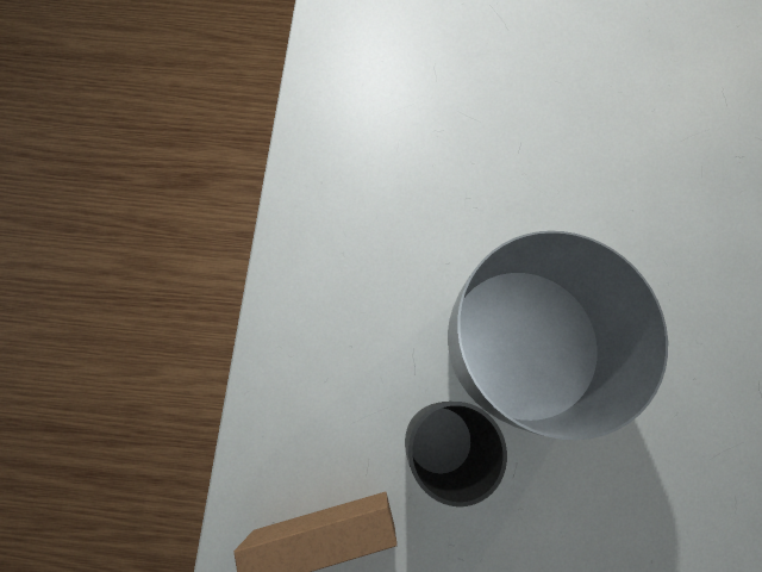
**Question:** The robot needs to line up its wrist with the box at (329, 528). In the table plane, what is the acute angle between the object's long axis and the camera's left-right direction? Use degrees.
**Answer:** 15 degrees.

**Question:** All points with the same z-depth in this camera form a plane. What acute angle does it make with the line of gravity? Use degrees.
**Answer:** 76 degrees.

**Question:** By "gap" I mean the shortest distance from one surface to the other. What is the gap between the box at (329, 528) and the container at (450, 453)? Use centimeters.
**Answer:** 2.7 cm.

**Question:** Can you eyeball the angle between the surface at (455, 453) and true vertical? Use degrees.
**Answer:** 90 degrees.

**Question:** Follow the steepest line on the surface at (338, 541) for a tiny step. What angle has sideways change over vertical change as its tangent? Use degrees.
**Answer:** 90 degrees.

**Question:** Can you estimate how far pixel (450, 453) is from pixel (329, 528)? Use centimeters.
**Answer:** 10.7 cm.

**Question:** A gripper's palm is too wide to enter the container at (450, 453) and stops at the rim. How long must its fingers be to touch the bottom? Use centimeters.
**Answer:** 8.0 cm.

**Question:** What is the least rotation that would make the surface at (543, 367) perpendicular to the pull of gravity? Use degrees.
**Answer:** 0 degrees.

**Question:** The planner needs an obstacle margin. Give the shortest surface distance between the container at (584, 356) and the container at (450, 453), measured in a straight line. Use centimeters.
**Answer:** 0.6 cm.

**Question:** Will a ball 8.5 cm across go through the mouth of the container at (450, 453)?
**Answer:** No.

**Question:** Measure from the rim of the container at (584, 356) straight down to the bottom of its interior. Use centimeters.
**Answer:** 7.9 cm.

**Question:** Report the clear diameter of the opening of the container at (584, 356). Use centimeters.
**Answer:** 13.5 cm.

